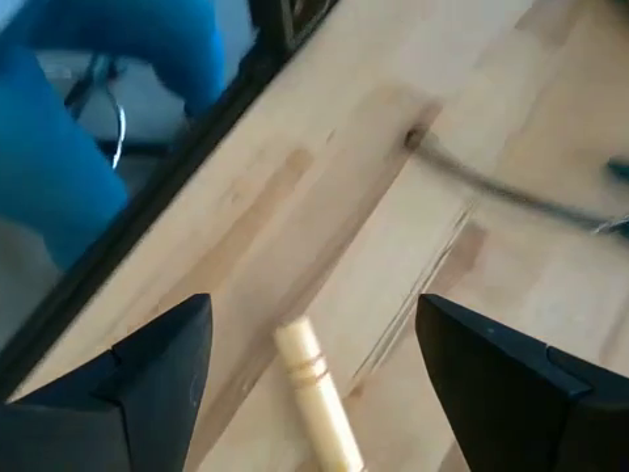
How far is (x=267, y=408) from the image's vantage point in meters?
0.197

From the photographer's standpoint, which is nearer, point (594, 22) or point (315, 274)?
point (315, 274)

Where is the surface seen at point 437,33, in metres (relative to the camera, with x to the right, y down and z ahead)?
(0.076, -0.126, 0.269)

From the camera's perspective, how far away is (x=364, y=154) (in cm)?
24.1

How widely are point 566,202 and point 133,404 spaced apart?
239 millimetres

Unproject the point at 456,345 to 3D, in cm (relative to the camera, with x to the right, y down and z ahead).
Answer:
(2.9, 2.2, 8.9)

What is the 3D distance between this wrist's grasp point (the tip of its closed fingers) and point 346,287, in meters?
0.107

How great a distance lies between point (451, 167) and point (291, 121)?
0.094 m

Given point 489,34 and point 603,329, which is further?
point 489,34

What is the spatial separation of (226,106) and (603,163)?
0.212 m

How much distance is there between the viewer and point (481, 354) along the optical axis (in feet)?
0.265

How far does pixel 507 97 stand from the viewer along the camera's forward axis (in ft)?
0.833

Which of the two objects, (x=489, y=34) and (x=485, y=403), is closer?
(x=485, y=403)

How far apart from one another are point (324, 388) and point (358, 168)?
119mm

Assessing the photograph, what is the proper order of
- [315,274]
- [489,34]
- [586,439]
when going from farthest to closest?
[489,34], [315,274], [586,439]

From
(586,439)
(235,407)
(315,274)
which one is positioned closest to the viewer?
(586,439)

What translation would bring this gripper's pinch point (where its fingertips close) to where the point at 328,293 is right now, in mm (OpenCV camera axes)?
(4, 10, 105)

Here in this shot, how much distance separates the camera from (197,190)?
0.232 meters

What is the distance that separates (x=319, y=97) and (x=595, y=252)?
0.554 feet

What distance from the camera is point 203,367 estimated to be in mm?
95

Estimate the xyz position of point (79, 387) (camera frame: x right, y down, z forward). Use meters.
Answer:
(-0.034, 0.022, 0.059)

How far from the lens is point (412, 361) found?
20.5 centimetres

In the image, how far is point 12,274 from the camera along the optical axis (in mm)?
1026

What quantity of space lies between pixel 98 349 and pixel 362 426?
5.24 inches

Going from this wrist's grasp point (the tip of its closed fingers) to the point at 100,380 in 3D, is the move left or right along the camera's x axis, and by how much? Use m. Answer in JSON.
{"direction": "left", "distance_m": 0.034}

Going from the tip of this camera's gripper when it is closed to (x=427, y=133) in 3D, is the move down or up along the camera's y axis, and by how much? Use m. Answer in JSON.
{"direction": "up", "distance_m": 0.077}

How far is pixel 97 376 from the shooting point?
0.203 ft
